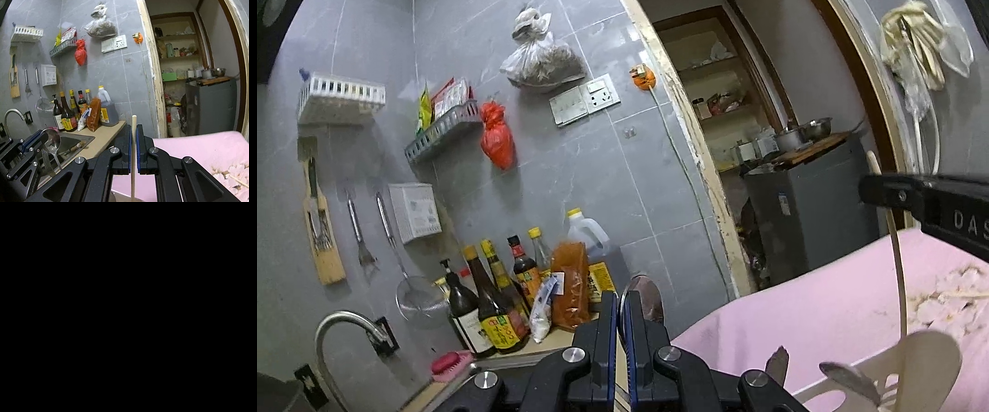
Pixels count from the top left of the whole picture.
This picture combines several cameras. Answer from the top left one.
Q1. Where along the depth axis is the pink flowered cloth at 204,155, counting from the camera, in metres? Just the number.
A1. 0.270

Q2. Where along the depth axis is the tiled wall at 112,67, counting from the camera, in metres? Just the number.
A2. 0.697

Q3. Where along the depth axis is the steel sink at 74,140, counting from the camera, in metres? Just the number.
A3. 0.575

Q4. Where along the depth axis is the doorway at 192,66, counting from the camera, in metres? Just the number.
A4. 1.647

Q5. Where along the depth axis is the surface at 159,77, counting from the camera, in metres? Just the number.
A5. 0.637

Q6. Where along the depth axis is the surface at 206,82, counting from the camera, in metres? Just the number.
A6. 0.860

